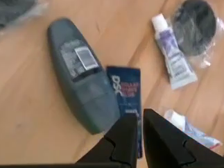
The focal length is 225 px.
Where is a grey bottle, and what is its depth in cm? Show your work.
Location: (81, 75)
Edge pixels: (59, 87), (101, 65)
Size in the image = √((101 - 59)² + (87 - 65)²) = 47 px
True size ≈ 4.4 cm
Distance = focal length · true size / size in the image = 225 · 4.4 / 47 = 21.1 cm
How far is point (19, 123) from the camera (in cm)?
20.6
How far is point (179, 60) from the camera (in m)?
0.29
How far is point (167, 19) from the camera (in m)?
0.31
